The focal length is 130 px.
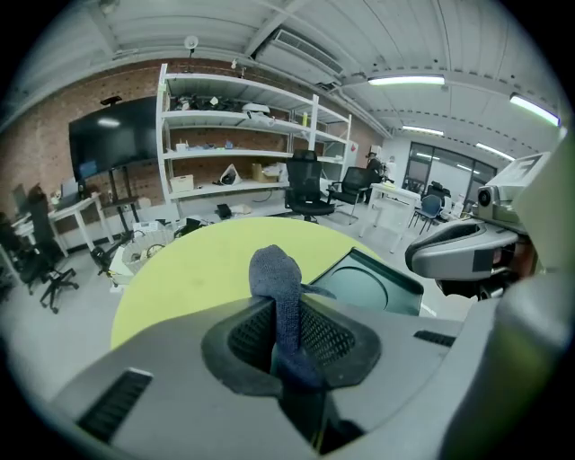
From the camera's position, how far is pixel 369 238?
1.946 m

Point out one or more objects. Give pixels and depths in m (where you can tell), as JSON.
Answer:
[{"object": "box", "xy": [373, 283], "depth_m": 0.170}, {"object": "cloth", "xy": [279, 273]}]

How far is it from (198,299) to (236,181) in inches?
66.87

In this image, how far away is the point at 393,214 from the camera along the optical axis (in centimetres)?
285.5

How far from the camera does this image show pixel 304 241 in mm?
406

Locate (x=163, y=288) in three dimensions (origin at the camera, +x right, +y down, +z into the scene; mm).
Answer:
(-242, 122, 204)

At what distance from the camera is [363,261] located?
209 millimetres

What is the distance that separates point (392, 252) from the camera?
1621 mm

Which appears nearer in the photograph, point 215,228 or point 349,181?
point 215,228

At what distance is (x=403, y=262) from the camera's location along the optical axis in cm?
144.7

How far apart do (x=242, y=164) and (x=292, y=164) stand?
2.992 feet

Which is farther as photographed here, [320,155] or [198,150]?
[320,155]

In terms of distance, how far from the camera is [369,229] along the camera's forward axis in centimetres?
221.6

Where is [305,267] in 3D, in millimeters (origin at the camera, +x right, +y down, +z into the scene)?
(45, 93, 312)

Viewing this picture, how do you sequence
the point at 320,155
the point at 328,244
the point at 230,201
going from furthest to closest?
the point at 320,155, the point at 230,201, the point at 328,244

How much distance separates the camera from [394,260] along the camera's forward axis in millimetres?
1495

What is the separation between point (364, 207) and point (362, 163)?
2.075 metres

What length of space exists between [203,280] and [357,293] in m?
0.276
